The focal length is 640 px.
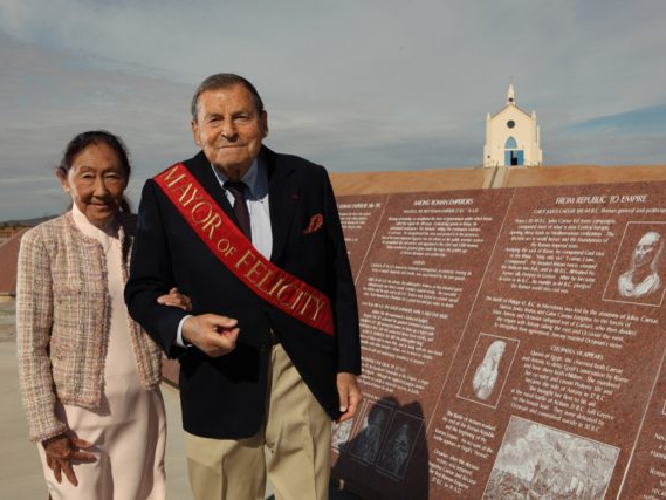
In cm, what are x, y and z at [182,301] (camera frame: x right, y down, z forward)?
(-44, 15, 183)

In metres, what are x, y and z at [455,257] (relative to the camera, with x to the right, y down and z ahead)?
(0.70, 0.04, 3.62)

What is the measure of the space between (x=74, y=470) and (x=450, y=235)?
241cm

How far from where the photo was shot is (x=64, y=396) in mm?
2081

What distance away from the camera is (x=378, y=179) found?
620 cm

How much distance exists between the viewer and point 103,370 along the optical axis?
2.13 meters

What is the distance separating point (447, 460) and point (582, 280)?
1.05 meters

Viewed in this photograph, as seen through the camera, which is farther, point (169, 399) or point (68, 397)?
point (169, 399)

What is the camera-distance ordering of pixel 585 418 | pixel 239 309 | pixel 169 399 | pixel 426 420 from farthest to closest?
pixel 169 399 > pixel 426 420 > pixel 585 418 > pixel 239 309

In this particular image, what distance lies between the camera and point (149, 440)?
2.29m

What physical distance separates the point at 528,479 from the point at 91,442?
175cm

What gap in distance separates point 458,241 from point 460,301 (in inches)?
16.4

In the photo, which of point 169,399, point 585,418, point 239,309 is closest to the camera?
point 239,309

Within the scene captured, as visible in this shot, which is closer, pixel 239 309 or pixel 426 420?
pixel 239 309

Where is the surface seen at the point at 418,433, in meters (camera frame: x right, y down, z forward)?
(0.43, 0.93, 3.22)

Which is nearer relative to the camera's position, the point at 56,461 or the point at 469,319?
the point at 56,461

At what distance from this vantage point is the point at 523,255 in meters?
3.27

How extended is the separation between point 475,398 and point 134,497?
5.32 ft

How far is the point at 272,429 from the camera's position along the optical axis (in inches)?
75.2

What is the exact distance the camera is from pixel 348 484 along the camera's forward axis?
3547 mm

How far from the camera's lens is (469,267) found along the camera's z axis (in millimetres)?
3499

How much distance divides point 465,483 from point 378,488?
1.78ft

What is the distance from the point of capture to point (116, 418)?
2173mm
